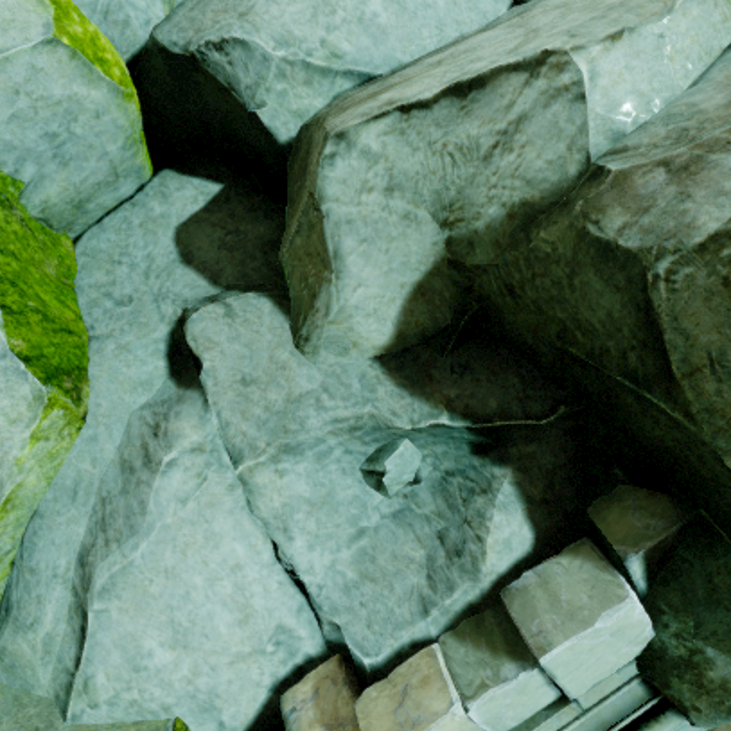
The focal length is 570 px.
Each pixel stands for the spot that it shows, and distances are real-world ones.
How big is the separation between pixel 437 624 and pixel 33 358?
8.34ft

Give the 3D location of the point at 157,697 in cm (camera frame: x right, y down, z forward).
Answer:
(-99, 162, 310)

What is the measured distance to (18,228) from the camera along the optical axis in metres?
3.72

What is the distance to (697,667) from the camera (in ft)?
7.77

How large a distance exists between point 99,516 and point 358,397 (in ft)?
5.13

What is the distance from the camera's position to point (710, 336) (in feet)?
5.77

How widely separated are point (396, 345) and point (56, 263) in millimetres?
2521

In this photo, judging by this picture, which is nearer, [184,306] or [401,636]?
[401,636]

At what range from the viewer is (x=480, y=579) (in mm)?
2694

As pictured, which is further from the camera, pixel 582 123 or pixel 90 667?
pixel 90 667

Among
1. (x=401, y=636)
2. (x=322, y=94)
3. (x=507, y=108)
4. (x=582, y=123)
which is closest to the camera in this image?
(x=582, y=123)

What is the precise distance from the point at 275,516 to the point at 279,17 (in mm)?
2794

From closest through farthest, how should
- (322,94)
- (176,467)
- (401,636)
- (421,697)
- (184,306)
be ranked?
(421,697), (401,636), (176,467), (322,94), (184,306)

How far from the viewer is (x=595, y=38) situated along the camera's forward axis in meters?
2.08

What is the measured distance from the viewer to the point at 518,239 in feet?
7.82

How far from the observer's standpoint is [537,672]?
2.48 meters

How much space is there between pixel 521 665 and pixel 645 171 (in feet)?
6.82

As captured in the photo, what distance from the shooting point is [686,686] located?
2.42m

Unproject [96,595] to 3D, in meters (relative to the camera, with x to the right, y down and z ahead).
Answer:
(-1.28, 1.10, 3.07)

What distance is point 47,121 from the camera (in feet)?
11.8

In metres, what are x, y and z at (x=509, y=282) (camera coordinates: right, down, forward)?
(0.65, -0.37, 2.49)

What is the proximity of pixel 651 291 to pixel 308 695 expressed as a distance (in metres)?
2.52

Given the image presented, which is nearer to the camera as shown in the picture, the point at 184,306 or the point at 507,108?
the point at 507,108
